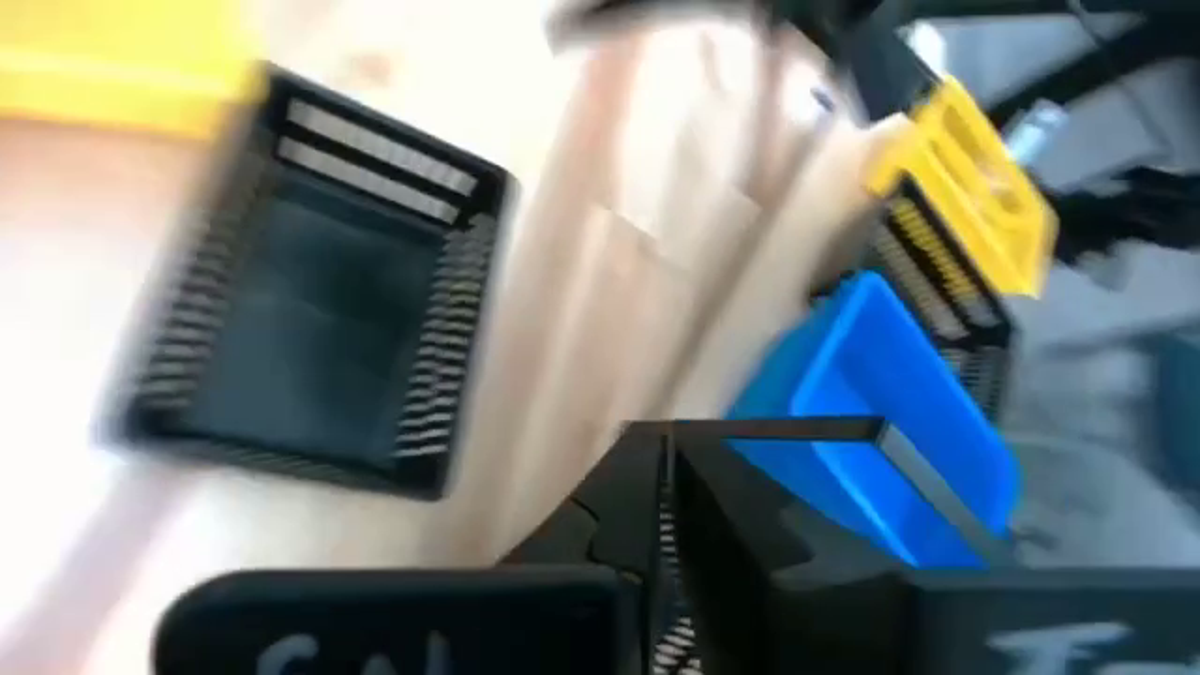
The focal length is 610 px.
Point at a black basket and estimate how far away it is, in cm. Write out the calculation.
Pixel: (302, 383)
Opposite edges: (276, 470), (406, 126)
Size in the image = √((406 - 276)² + (470 - 126)²) = 368 px
True size ≈ 15.7 cm
Depth = focal length · true size / size in the image = 610 · 15.7 / 368 = 26.0 cm
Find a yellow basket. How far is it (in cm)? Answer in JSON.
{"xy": [1009, 218], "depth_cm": 47.3}
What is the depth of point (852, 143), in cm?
48.4
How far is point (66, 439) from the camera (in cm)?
21.9
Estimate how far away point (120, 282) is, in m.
0.240
